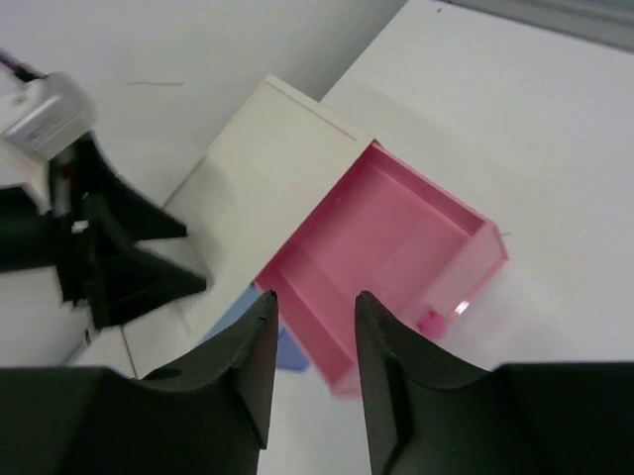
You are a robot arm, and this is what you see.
| the pink box at (396, 233)-point (101, 114) closer to camera | The pink box at (396, 233). |
| point (362, 79)-point (553, 72) closer to camera | Point (553, 72). |
| point (454, 178)-point (108, 121) closer to camera | Point (454, 178). |
| point (521, 256)-point (159, 60) closer to camera | Point (521, 256). |
| point (454, 178) / the pink box at (396, 233) distance | 13 centimetres. |
